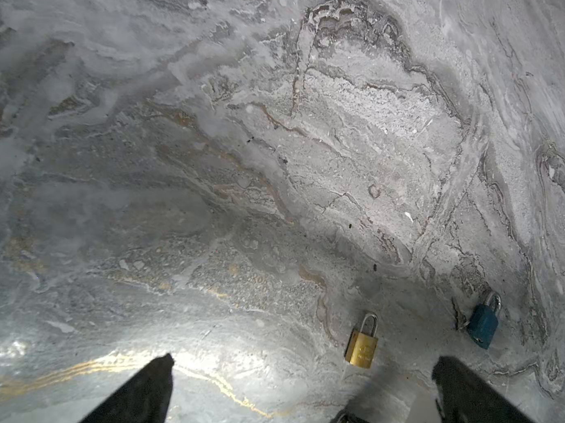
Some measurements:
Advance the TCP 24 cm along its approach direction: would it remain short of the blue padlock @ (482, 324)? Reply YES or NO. NO
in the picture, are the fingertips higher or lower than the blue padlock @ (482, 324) lower
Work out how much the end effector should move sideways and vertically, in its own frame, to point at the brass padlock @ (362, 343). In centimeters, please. 5.0 cm to the right and 10.1 cm down
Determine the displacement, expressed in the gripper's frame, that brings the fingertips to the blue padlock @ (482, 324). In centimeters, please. 20.5 cm to the right, 15.4 cm down and 16.5 cm forward
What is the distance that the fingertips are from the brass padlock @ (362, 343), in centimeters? 15.0 cm
